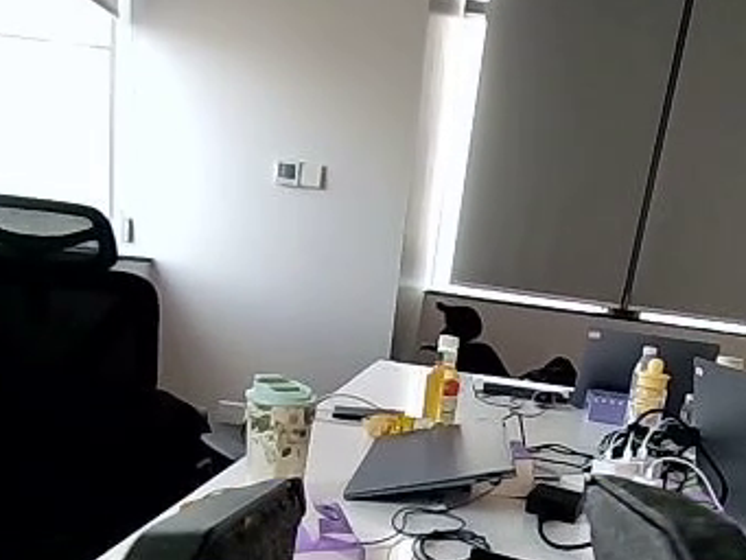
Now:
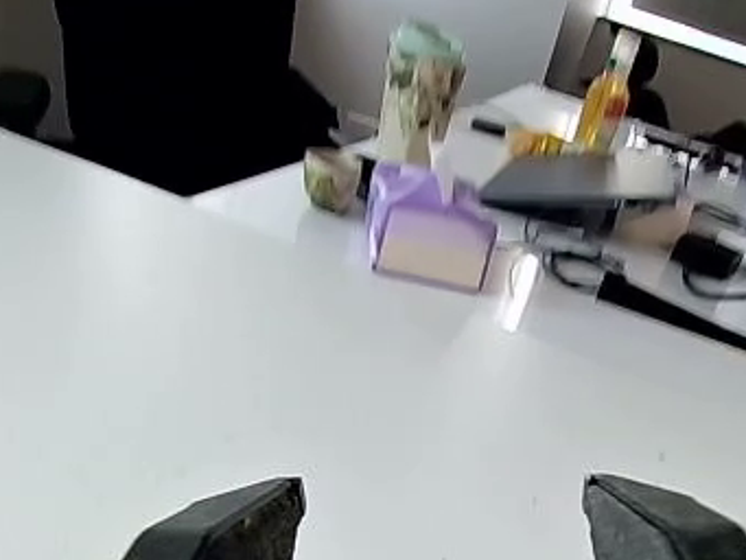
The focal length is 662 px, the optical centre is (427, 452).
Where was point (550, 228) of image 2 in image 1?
[415, 510]
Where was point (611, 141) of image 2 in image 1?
[455, 411]
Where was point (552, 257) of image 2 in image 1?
[421, 542]
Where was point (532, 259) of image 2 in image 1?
[403, 552]
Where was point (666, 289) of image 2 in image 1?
[527, 548]
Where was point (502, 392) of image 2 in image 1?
out of view
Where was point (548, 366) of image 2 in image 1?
out of view
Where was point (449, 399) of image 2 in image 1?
out of view
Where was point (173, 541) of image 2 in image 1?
on the gripper
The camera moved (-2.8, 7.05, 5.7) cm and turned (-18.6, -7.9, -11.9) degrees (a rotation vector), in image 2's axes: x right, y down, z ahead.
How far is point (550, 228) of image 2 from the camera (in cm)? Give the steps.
Match in image 1: (415, 510)
Lens distortion: small
Without the rotation = (415, 510) rotated by (18.6, 7.9, 11.9) degrees = (518, 299)
Shift in y = 299 - 228 = 71 px
Pixels from centre = 299 - 452 = -153 px
Depth = (focal length * move down - pixels from centre * move ahead) / shift = (662 * 7.05 - (-153) * 5.7) / 71 = (4667.1 - (-872.1)) / 71 = 5539.2 / 71 = 78.0 cm
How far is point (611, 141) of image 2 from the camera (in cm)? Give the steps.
Match in image 1: (455, 411)
Lens distortion: small
Without the rotation = (455, 411) rotated by (18.6, 7.9, 11.9) degrees = (586, 199)
Shift in y = 199 - 141 = 58 px
Pixels from centre = 199 - 452 = -253 px
Depth = (focal length * move down - pixels from centre * move ahead) / shift = (662 * 7.05 - (-253) * 5.7) / 58 = (4667.1 - (-1442.1)) / 58 = 6109.2 / 58 = 105.3 cm
